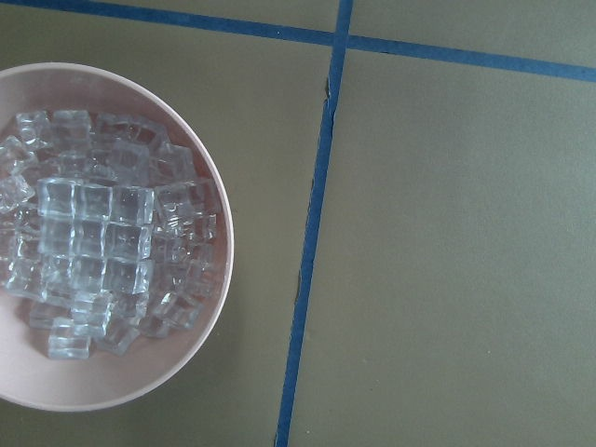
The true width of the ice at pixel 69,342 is 2.7cm.
